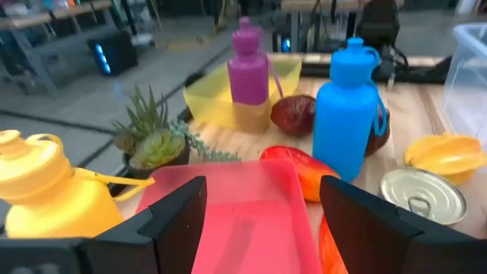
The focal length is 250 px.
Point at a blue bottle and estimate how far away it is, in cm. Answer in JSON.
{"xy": [347, 97], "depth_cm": 28.8}
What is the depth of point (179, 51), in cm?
395.1
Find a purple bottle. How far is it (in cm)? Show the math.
Pixel: (247, 65)
Edges: (248, 17), (248, 104)
Apparent size = 104 - 17 = 87 px
Real size ≈ 14.4 cm
Depth = focal length * real size / apparent size = 250 * 14.4 / 87 = 41.4 cm
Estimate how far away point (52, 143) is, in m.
0.19
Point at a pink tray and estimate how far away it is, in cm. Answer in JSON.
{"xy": [257, 240], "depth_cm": 30.1}
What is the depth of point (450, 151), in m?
0.32
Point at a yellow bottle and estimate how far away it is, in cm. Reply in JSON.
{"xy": [56, 193], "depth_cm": 18.6}
